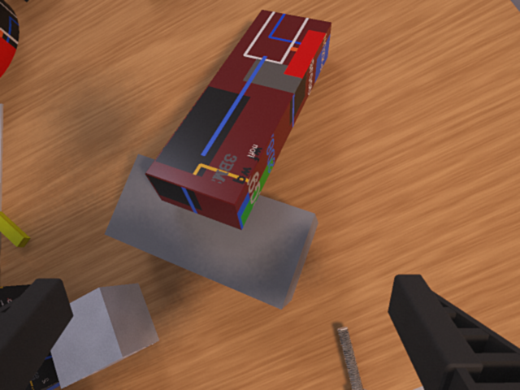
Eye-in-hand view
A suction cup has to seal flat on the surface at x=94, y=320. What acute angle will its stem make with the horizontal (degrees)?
~90 degrees
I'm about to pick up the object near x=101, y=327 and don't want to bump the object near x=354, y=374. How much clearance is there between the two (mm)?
~110 millimeters
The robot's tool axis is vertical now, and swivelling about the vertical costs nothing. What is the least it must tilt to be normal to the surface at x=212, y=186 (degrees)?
~21 degrees
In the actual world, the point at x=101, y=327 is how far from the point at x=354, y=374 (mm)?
~137 millimeters
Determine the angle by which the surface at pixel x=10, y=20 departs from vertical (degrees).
~6 degrees
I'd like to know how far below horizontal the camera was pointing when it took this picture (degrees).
~74 degrees
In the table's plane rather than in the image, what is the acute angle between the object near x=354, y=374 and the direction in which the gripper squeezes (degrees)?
~79 degrees
